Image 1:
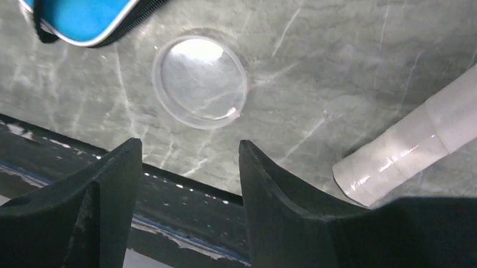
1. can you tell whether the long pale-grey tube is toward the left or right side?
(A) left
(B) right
B
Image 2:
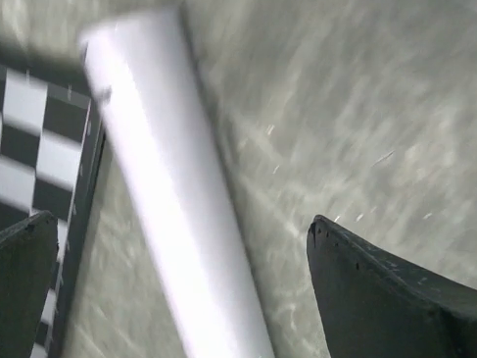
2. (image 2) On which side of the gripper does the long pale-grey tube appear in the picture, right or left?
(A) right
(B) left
B
